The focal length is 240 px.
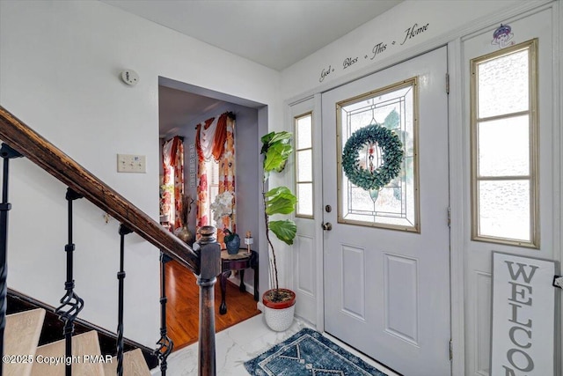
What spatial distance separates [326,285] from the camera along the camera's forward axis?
2.09m

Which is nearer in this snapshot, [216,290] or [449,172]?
[449,172]

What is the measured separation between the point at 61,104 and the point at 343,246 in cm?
213

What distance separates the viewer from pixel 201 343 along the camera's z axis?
2.80 feet

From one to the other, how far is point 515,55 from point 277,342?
7.95ft

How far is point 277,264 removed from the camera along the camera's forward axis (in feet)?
8.05

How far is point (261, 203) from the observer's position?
2.52 meters

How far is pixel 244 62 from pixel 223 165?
4.71ft

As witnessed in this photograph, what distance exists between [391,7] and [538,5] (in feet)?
2.53

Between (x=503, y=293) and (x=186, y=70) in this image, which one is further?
(x=186, y=70)

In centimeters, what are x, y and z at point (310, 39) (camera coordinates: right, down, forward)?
(24, -123, 198)

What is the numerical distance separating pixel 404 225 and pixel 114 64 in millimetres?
2219

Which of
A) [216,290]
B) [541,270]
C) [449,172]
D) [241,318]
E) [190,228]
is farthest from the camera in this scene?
[190,228]

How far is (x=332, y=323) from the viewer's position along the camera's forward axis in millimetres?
2047

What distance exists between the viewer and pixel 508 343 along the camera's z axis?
3.97ft

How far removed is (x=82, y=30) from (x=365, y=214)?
2.25 metres

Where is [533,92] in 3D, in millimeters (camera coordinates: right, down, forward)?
(1229, -467, 1170)

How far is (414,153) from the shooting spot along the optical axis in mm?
1564

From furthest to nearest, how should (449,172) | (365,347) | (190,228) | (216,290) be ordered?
(190,228)
(216,290)
(365,347)
(449,172)

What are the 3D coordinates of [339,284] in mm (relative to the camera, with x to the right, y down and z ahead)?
(484, 801, 1985)

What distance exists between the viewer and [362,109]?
1.83 meters

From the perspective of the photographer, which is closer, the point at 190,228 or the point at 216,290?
the point at 216,290

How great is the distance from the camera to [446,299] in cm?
143
